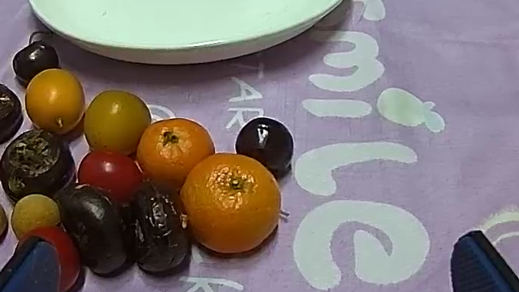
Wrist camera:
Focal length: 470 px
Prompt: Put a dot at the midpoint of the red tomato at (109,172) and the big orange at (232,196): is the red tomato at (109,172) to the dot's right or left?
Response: left

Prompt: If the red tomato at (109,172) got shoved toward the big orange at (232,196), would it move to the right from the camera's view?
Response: yes

